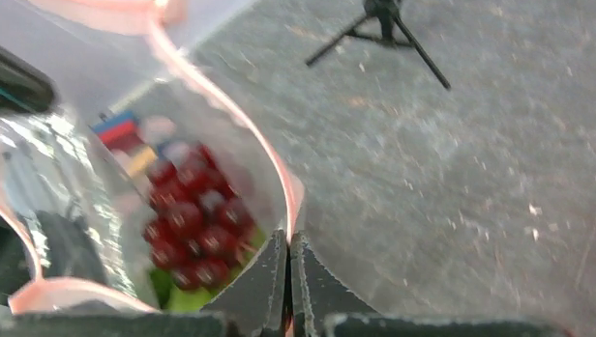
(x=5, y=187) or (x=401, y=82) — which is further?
(x=401, y=82)

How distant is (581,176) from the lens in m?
0.405

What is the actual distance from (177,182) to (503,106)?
1.336ft

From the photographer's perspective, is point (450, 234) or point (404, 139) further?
point (404, 139)

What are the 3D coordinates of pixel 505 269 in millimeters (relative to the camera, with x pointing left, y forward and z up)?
(-190, 378, -93)

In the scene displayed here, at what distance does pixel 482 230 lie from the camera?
15.81 inches

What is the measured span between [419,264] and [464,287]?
0.148 feet

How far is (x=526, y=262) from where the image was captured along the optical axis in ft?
1.238

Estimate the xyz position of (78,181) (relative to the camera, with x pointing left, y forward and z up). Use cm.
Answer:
(9.6, 18.2, -0.6)

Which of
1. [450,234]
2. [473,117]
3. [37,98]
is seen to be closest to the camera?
[37,98]

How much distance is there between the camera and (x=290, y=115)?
0.535 m

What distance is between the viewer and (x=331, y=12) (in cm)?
61.4

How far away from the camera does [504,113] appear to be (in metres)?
0.462

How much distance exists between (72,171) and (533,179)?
40.7 cm

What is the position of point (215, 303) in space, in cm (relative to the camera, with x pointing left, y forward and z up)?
(1.7, 8.3, -2.7)

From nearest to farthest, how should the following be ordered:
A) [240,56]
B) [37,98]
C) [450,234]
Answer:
[37,98], [450,234], [240,56]

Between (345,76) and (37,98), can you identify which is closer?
(37,98)

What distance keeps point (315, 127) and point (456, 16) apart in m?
0.236

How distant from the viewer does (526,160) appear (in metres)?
0.427

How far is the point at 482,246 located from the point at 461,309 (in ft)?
0.211

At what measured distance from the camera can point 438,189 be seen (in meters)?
0.435

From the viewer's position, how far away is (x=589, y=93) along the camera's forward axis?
1.473ft

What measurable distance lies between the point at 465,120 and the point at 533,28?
15.5 centimetres
